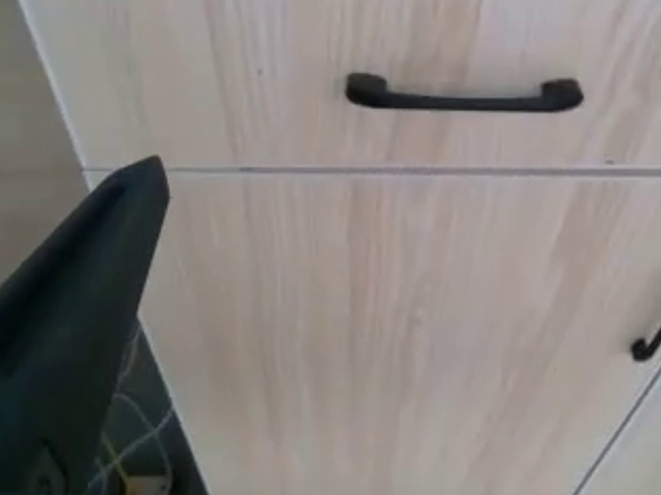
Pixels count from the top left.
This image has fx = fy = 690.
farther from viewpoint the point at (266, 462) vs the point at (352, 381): point at (266, 462)
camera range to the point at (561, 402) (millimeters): 733
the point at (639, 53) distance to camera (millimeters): 362
